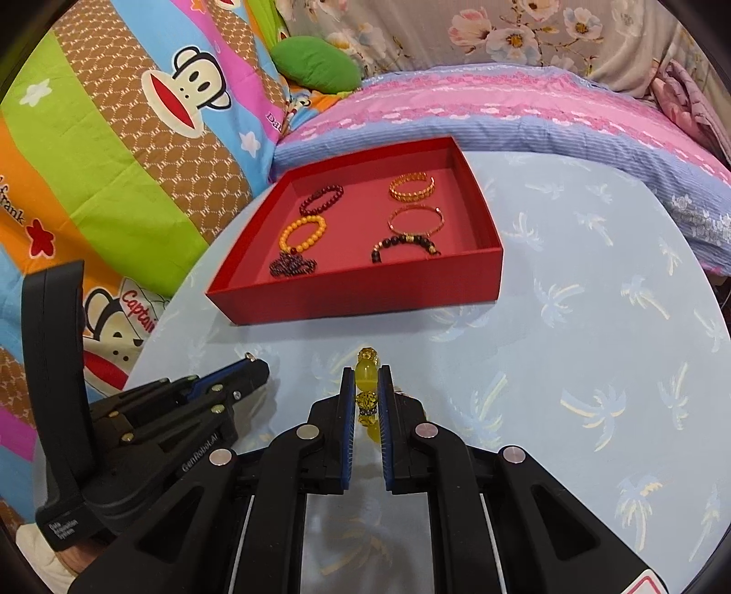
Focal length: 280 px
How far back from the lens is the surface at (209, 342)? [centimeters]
The camera is 25.7 centimeters from the surface at (209, 342).
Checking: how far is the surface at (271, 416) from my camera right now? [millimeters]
That's 189 millimeters.
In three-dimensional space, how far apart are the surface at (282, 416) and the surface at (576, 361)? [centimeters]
About 20.8 centimeters.
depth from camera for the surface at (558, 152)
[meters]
The surface at (558, 152) sits about 0.328 meters away.
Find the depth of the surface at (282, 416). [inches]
That's 7.4 inches.
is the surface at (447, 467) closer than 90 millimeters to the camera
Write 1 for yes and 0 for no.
1
